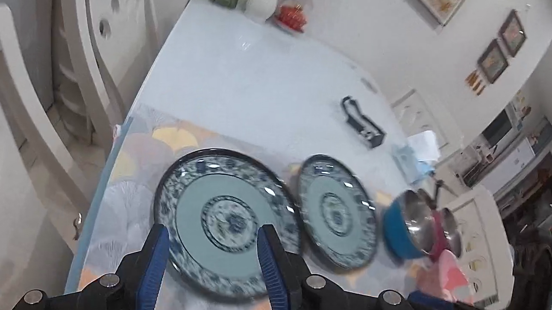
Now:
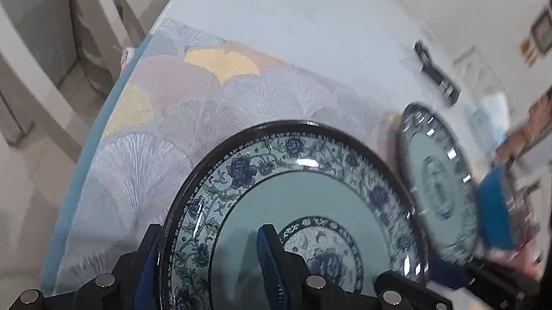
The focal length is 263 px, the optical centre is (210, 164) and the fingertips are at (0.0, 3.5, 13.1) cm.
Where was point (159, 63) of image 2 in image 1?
[137, 138]
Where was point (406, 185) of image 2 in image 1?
[302, 215]
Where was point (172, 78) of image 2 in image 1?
[144, 148]
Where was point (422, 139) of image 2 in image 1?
[324, 180]
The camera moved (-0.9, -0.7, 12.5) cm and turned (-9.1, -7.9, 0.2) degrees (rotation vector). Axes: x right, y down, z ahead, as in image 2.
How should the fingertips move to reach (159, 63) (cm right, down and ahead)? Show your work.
Match in image 1: (137, 138)
Lens distortion: too large to triangulate
Depth: about 17.1 cm
Right of the camera: about -3.6 cm
Down from the camera: about -7.0 cm
Offset = (right, down, depth) - fingertips = (-3.6, -7.0, 17.1) - (0.0, 3.5, 13.1) = (-3.6, -10.5, 4.0) cm
Is that point where the fingertips would close? no
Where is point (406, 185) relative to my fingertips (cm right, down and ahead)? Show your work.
Match in image 1: (302, 215)
Lens distortion: too large to triangulate
Depth: about 16.4 cm
Right of the camera: about 15.3 cm
Down from the camera: about 1.7 cm
Offset = (right, down, depth) - fingertips = (15.3, 1.7, 16.4) - (0.0, 3.5, 13.1) = (15.3, -1.8, 3.3) cm
Is that point where the fingertips would close? no
